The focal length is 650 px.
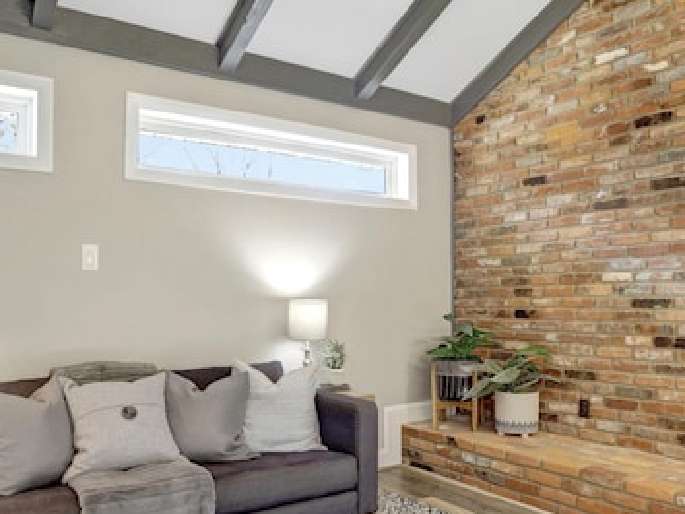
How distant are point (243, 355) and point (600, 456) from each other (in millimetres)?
2033

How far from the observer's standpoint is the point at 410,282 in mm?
4512

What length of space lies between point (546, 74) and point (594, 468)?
8.00 feet

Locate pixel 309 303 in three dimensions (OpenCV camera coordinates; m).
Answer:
(-0.19, 0.27, 3.68)

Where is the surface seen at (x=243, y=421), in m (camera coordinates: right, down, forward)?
(-0.45, 0.75, 2.89)

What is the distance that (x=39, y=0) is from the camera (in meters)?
3.02

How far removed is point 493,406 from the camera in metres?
4.07

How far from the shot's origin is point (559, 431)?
3937 mm

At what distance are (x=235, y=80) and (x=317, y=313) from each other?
4.63 feet

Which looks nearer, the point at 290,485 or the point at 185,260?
the point at 290,485

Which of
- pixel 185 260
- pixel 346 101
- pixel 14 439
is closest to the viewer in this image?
pixel 14 439

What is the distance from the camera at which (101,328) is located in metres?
3.26

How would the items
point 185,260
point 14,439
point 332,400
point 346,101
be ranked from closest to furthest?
point 14,439, point 332,400, point 185,260, point 346,101

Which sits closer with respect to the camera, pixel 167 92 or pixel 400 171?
pixel 167 92

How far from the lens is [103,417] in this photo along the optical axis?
8.41ft

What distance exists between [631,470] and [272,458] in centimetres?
177

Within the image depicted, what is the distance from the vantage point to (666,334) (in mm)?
3468

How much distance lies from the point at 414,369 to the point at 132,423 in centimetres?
233

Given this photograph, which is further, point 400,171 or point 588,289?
point 400,171

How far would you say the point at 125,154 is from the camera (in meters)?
3.40

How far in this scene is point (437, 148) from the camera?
15.6 feet

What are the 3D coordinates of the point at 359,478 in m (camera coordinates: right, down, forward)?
(0.08, 0.99, 2.83)

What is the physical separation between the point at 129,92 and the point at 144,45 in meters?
0.25
